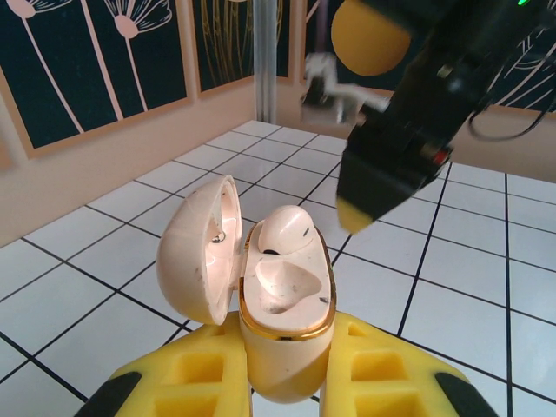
**Question:** Estimate the camera's range to the pale pink charging case at x=282, y=296. Reply in plain English.
**Answer:** Approximately 8.1 centimetres.

**Question:** quick q: the surface at x=13, y=204 under 80 centimetres from the cam?
**Answer:** Yep

**Question:** Of the surface at x=462, y=19 and the surface at x=484, y=113, which is a longer way from the camera? Reply in plain English.
**Answer:** Probably the surface at x=484, y=113.

**Question:** Is the surface at x=351, y=182 further away from the camera than the surface at x=229, y=94?
**Answer:** Nope

